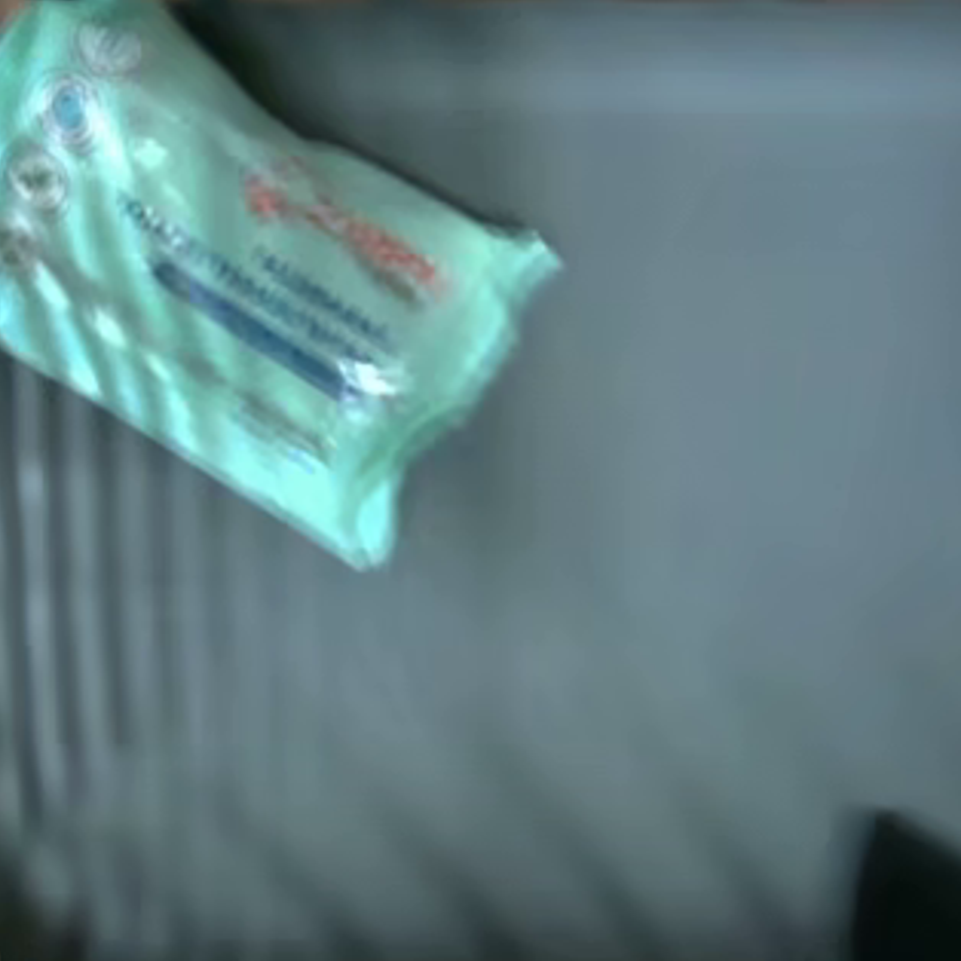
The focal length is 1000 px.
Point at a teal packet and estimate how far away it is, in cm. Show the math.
Pixel: (218, 276)
Opposite edges: (112, 409), (278, 126)
Size in the image = sqrt((278 - 112)^2 + (409 - 126)^2) = 328 px
Actual size: about 6.8 cm
Distance from the camera = focal length * actual size / size in the image = 1000 * 6.8 / 328 = 20.7 cm
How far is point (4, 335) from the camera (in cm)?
21.2
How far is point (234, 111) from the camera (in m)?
0.198
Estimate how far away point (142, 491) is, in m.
0.238
